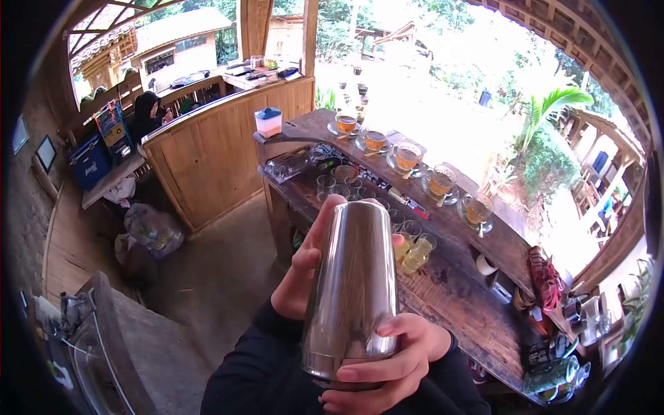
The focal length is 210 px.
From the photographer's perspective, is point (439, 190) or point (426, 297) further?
point (439, 190)

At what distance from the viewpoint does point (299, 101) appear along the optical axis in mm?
1548

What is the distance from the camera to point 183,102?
1730 millimetres

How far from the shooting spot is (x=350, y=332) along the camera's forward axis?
0.457 feet

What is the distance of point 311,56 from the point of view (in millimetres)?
1345

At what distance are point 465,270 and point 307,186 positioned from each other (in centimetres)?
64.0

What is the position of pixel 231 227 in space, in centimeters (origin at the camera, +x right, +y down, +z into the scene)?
(-78.6, 17.2, 148.2)

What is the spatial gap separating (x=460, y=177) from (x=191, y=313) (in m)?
1.977

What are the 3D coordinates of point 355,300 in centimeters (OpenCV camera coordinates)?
(1.6, 7.4, 15.3)

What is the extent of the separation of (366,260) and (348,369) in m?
0.089

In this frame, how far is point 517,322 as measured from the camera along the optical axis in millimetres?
477

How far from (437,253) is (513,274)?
28.2 cm

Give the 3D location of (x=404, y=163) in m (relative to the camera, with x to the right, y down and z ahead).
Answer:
(0.220, -0.132, 0.649)

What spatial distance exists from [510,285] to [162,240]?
2.006 m

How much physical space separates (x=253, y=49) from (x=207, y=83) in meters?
0.700

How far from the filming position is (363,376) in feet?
0.334

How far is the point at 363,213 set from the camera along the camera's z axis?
0.190 meters

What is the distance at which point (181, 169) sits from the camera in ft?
3.510

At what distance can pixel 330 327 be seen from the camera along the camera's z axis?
0.142 meters
